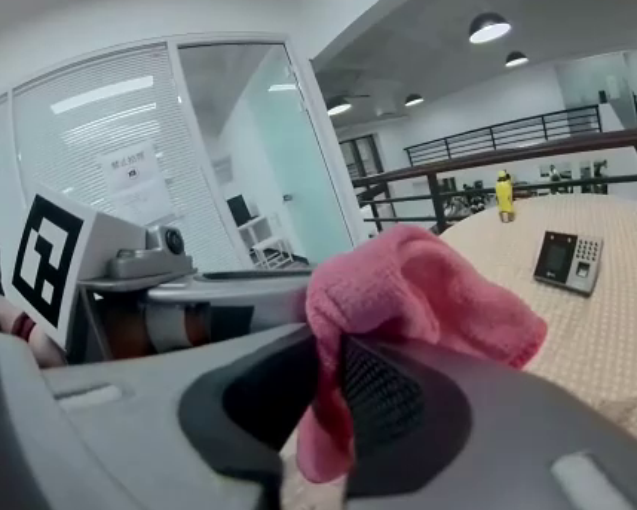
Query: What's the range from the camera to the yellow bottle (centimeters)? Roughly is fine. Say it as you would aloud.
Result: seventy-five centimetres
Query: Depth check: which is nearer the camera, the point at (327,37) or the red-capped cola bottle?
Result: no red-capped cola bottle in view
